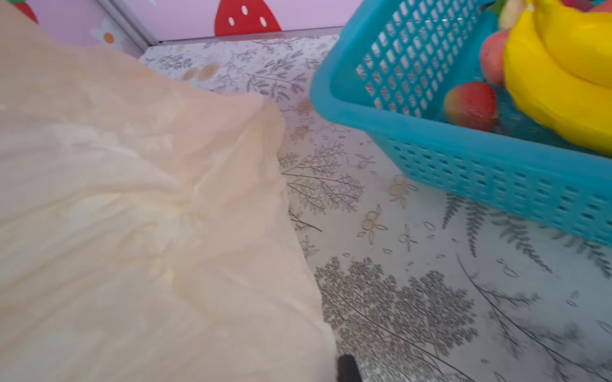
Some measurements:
Q1. checking depth order, the surface at column 543, row 296 or the surface at column 411, row 141 nearer the camera?
A1. surface at column 411, row 141

Q2. How far from the camera would you say the surface at column 580, row 320 is? Answer in cm. Number only.
A2. 16.3

Q3. What is the depth value of the surface at column 210, row 82? Answer in cm. Number only.
A3. 48.9

Q4. How far off is the surface at column 353, row 343 from whoever took this picture? Answer in cm. Number only.
A4. 21.3

Q5. How far are the surface at column 353, row 343 and the surface at column 580, row 320 from each other? Answer in cm. Number only.
A5. 13.5

Q6. Which of the surface at column 301, row 64 and the surface at column 496, row 221 is at the greater distance from the camera?
A6. surface at column 301, row 64

Q7. Between the surface at column 411, row 141 and the surface at column 210, row 82, what's the distance? Answer in cm. Number only.
A7. 40.7

